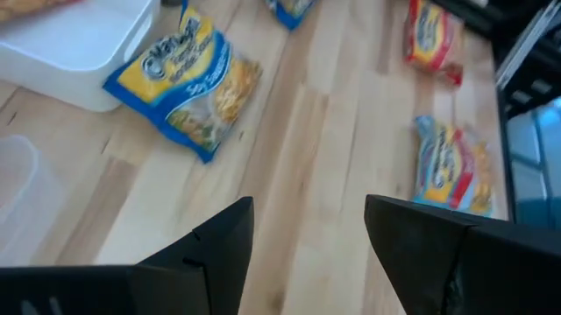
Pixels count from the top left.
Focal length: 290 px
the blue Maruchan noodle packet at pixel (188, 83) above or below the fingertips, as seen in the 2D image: above
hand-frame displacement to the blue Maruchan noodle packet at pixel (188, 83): 102 millimetres to the left, 32 millimetres up, 184 millimetres forward
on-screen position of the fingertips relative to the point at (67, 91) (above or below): below
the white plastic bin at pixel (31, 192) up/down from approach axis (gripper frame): 52 millimetres down
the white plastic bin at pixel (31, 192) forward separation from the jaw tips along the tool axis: 119 millimetres
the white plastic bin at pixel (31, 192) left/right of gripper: left
